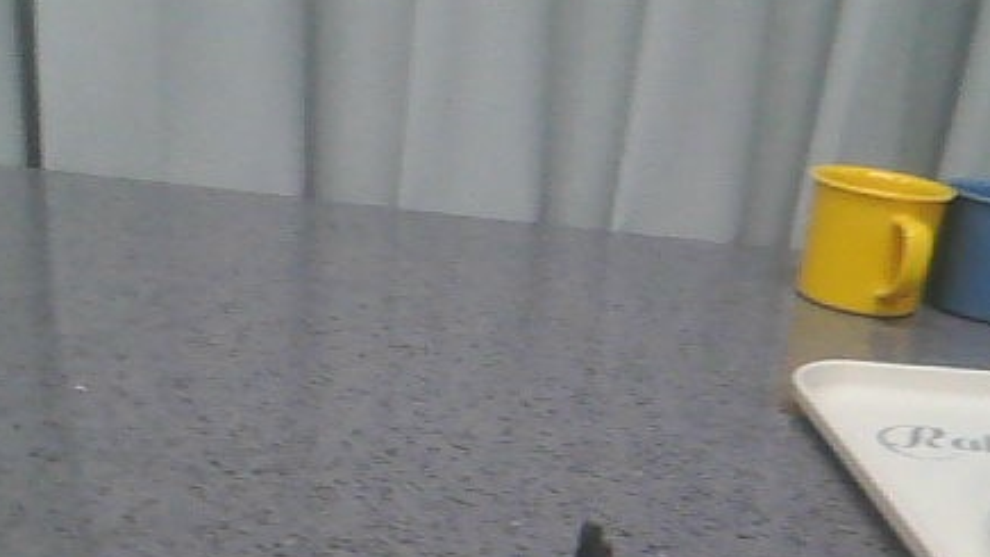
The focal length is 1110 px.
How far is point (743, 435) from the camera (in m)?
0.419
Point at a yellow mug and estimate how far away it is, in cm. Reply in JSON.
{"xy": [875, 217], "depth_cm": 57.1}
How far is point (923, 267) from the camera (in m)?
0.569
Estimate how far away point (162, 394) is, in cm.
38.9
